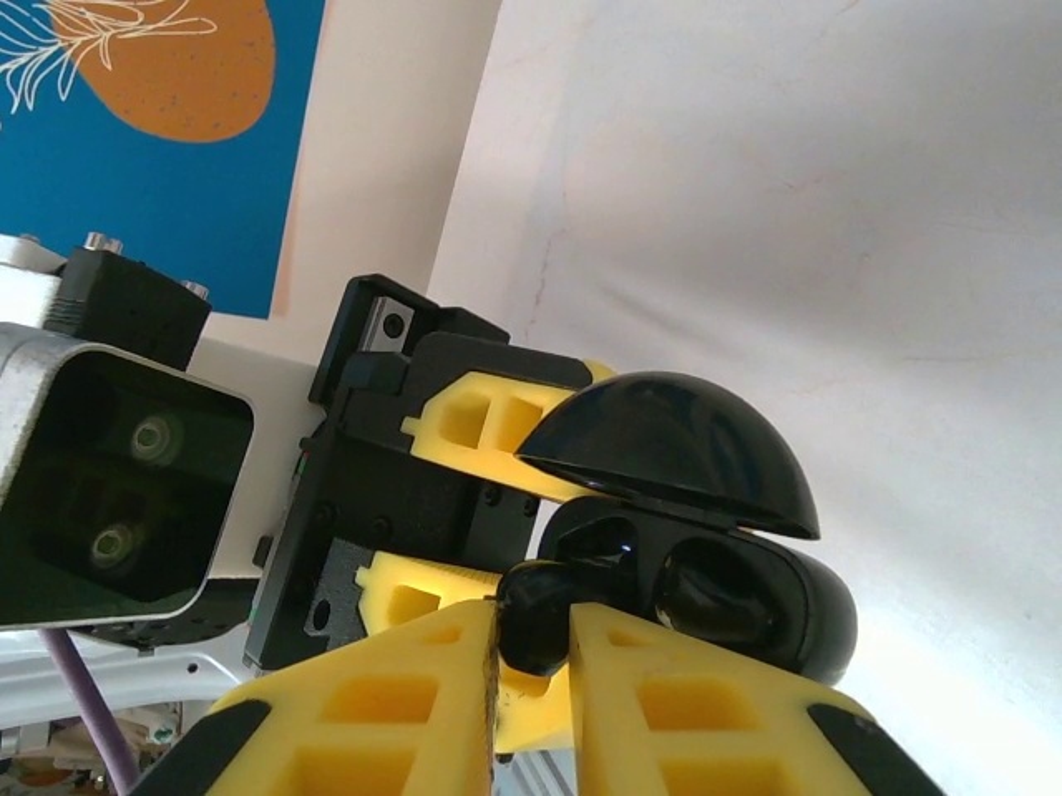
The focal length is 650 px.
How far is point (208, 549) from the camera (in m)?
0.116
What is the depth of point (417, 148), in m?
0.642
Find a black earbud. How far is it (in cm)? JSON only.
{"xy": [535, 609], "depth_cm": 8.9}
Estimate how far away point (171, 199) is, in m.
0.562
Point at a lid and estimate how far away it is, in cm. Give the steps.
Pixel: (672, 448)
Edges: (556, 407), (805, 481)
Size in pixels = sqrt((805 - 556)^2 + (481 - 407)^2) = 260 px
Physical size: about 3.6 cm
Distance = focal length * physical size / size in pixels = 650 * 3.6 / 260 = 9.0 cm
